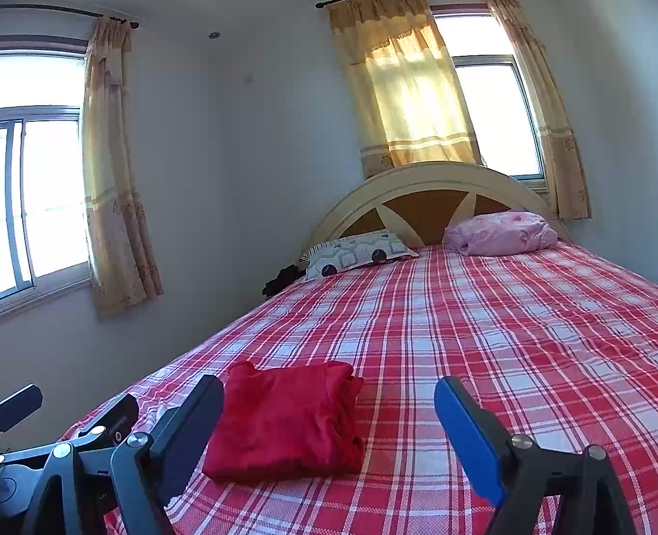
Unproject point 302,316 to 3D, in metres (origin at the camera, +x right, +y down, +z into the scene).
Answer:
(-0.076, 0.140, 0.854)

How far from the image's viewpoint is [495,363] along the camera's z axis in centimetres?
40.2

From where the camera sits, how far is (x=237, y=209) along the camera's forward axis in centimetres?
201.6

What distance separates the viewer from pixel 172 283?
1417 mm

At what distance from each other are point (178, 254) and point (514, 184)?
6.120 feet

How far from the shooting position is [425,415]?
0.33 meters

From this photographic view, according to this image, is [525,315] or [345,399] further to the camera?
[525,315]

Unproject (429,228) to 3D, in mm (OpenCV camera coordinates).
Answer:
(554, -224, 1581)

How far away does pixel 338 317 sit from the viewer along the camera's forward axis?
30.61 inches

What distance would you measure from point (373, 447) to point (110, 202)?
1336mm

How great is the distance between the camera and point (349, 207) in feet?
5.67

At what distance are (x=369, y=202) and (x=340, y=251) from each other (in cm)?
46.8

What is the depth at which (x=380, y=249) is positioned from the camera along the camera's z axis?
4.426ft

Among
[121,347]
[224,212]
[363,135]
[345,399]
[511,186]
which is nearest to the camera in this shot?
[345,399]

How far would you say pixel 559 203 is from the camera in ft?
4.07

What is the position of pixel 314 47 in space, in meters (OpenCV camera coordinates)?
(-0.093, -1.499, 1.615)

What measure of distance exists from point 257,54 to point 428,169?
1.50 m

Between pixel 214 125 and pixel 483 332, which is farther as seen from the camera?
pixel 214 125

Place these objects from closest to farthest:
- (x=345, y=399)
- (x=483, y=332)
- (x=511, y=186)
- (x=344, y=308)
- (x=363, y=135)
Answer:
(x=345, y=399) → (x=483, y=332) → (x=344, y=308) → (x=511, y=186) → (x=363, y=135)

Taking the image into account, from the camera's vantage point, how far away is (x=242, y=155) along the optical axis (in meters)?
1.94

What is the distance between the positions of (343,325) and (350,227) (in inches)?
43.75

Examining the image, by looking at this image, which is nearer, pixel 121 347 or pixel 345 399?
pixel 345 399

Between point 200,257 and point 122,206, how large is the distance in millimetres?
611
